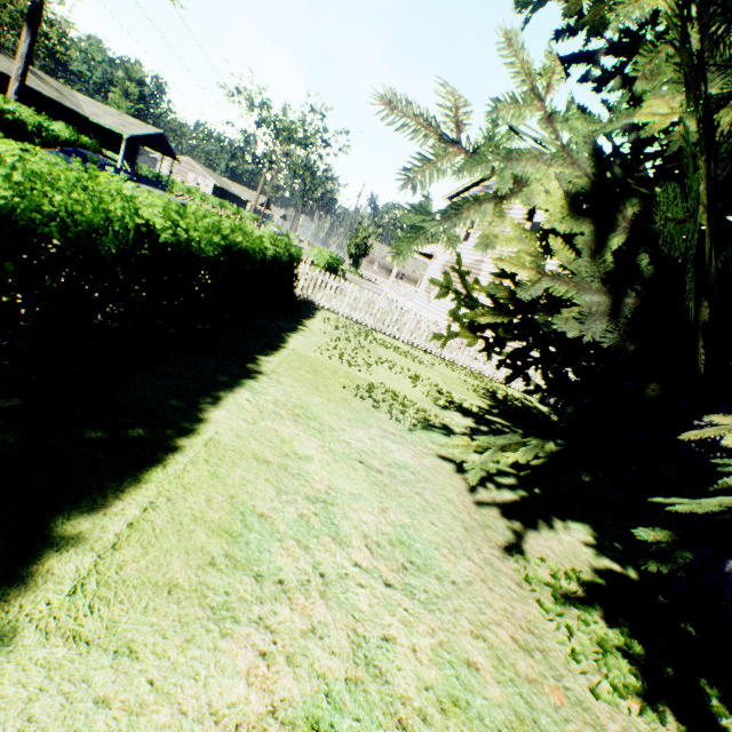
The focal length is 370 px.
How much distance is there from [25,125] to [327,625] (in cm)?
2728

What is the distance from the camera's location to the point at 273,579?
7.98 feet

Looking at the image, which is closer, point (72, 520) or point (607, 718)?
point (72, 520)

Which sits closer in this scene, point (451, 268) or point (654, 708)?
point (654, 708)

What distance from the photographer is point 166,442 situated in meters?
3.26

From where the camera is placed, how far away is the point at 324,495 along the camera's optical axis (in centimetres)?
347

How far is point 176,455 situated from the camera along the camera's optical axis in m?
3.15

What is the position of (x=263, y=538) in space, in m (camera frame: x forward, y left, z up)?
(2.71, 0.76, -1.28)

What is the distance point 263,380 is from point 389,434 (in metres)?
2.02

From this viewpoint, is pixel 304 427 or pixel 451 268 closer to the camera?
pixel 304 427

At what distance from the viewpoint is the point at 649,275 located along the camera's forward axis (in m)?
3.27

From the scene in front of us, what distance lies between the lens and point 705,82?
1.63 m

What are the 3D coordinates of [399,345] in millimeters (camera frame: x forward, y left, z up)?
(13109, -1209, 717)

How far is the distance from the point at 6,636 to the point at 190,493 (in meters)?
1.24

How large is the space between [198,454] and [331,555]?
147 cm

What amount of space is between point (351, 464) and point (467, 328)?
11.2 feet

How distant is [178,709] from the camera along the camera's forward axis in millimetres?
1639

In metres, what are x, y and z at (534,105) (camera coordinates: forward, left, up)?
(3.06, -1.41, 2.17)

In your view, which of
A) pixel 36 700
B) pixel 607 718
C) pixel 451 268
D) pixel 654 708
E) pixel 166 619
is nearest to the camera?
pixel 36 700

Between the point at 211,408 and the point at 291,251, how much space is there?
6674mm

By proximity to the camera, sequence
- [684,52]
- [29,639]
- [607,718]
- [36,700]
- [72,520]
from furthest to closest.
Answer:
1. [607,718]
2. [72,520]
3. [29,639]
4. [36,700]
5. [684,52]

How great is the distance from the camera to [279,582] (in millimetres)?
2428

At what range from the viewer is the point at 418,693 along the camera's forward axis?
2.13 m
